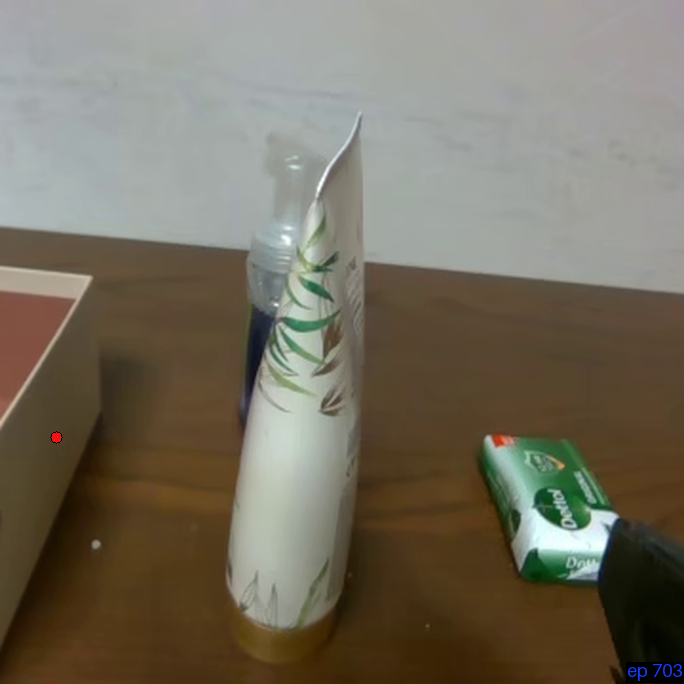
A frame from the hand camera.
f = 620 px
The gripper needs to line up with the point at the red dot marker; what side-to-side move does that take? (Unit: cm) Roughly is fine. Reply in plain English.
Around 11 cm to the left.
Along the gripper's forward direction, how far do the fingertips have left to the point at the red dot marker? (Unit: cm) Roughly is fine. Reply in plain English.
17 cm from the fingertips.
